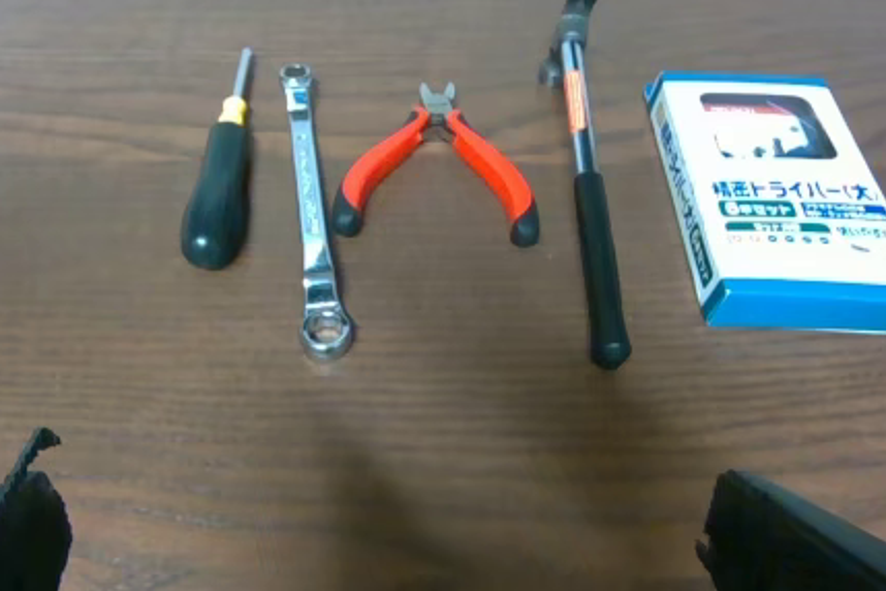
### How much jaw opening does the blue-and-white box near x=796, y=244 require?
7.8 cm

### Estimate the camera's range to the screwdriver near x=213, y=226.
26.1 cm

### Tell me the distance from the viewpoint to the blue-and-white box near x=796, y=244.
24.9 cm

